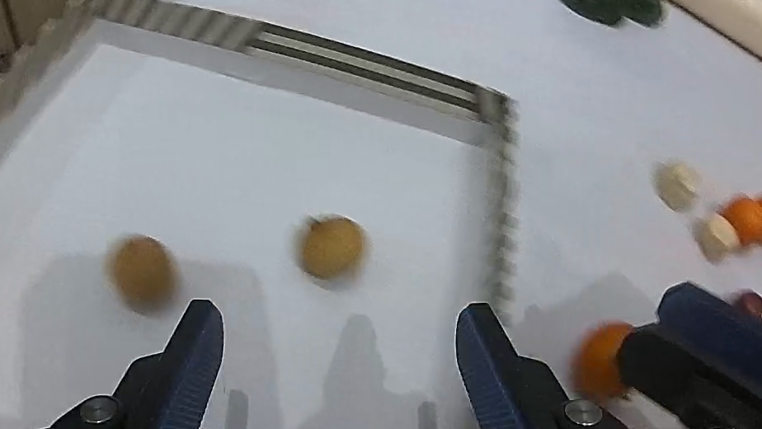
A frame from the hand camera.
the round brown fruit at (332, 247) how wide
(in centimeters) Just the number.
2.4
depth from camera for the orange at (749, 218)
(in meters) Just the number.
0.230
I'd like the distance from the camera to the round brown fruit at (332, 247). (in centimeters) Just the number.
18.3
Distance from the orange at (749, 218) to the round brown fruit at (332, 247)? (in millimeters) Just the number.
252
